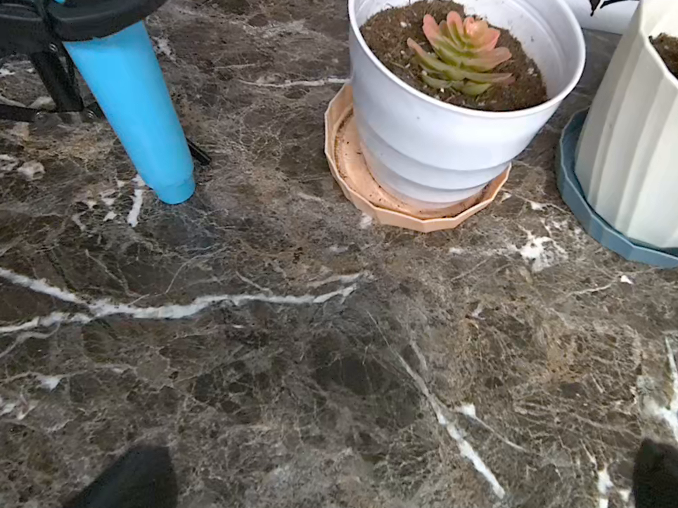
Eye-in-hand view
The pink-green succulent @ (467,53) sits 22cm from the gripper's fingertips.
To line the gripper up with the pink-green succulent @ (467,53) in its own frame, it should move 4cm to the right and 4cm up.
